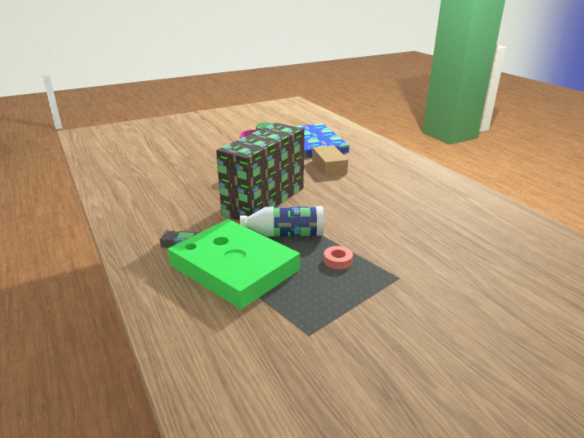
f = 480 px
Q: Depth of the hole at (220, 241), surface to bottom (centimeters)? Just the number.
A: 1.6
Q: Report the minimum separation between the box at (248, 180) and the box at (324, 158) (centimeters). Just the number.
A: 10.4
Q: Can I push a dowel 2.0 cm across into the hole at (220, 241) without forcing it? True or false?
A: True.
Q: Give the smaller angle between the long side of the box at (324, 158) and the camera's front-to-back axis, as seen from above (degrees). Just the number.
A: 15
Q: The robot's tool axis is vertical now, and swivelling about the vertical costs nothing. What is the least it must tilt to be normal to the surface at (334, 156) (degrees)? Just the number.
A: 0
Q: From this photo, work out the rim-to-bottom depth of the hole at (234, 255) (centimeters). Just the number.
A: 0.4
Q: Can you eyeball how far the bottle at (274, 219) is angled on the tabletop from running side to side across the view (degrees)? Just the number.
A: 2
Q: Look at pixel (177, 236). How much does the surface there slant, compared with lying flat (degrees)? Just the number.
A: 2
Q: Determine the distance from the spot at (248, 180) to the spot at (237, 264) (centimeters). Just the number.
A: 23.6
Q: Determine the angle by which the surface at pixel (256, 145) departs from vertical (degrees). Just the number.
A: 90
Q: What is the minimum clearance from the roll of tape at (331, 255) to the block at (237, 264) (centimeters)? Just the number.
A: 5.7
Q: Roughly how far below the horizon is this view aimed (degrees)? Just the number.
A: 29
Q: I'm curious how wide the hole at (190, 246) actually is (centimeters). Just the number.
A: 2.5
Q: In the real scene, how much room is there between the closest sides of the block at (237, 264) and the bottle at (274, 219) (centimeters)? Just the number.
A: 0.6
